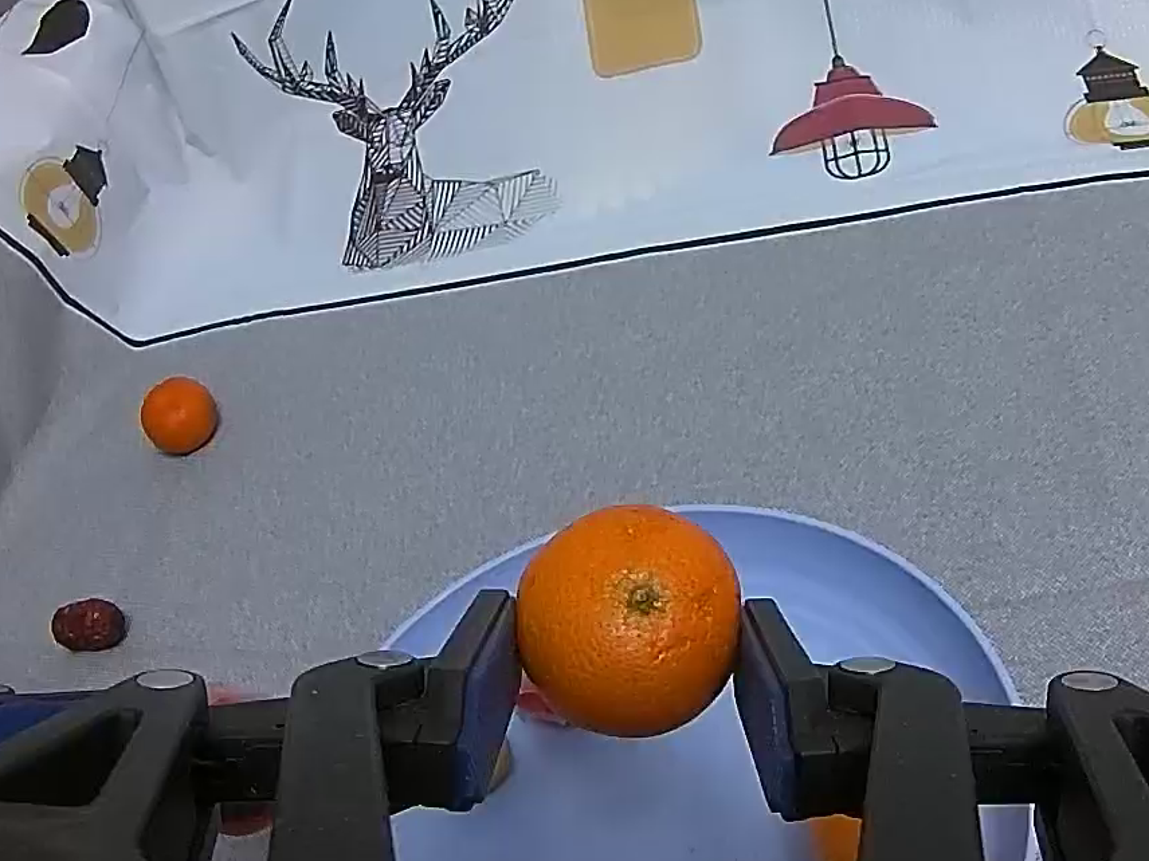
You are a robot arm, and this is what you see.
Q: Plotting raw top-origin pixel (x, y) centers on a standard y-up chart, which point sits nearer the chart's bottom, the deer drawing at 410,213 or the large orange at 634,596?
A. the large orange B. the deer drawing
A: B
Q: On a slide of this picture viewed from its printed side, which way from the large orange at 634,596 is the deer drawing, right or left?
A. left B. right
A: A
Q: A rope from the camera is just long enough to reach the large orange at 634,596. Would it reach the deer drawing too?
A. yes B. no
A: B
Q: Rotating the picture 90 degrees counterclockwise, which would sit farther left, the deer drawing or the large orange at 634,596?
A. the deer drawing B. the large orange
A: A
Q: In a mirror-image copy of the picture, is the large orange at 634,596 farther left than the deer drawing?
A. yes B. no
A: A
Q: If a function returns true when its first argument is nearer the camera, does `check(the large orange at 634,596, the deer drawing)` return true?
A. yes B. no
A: A
